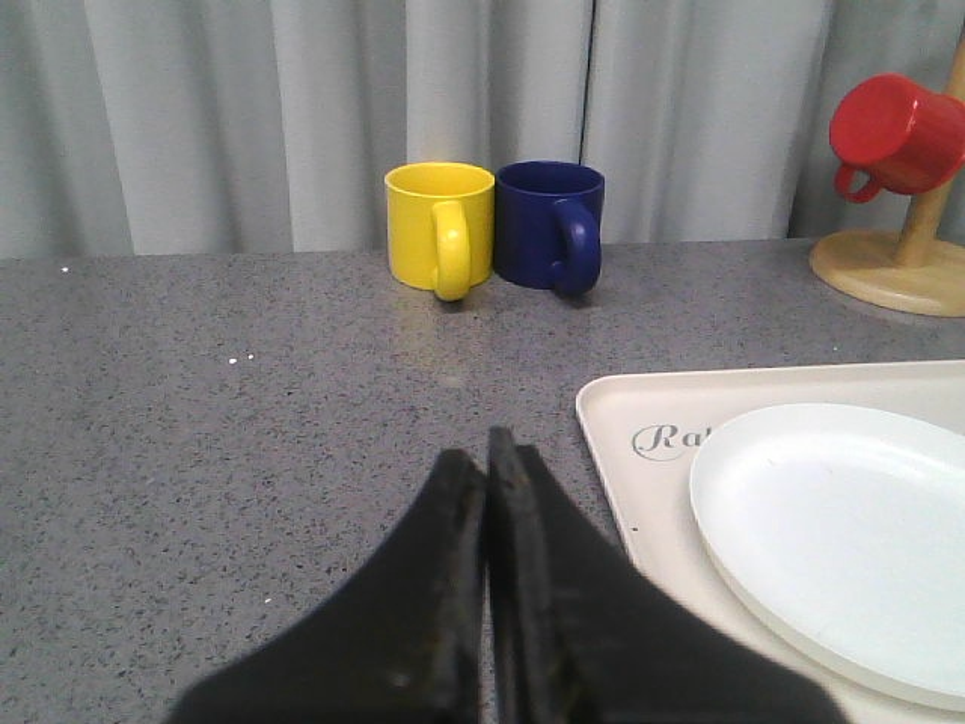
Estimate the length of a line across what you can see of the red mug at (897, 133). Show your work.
Physical size ~ 8.3 cm
Edge pixels: (897, 74), (897, 192)
Size in pixels = 192 - 74 = 118 px
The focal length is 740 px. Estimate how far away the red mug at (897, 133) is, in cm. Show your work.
Depth = focal length * physical size / size in pixels = 740 * 8.3 / 118 = 52.1 cm
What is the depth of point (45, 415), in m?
0.446
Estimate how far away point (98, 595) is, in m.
0.329
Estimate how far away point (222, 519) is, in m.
0.369
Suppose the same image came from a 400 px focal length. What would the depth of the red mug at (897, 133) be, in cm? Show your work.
Depth = focal length * physical size / size in pixels = 400 * 8.3 / 118 = 28.1 cm
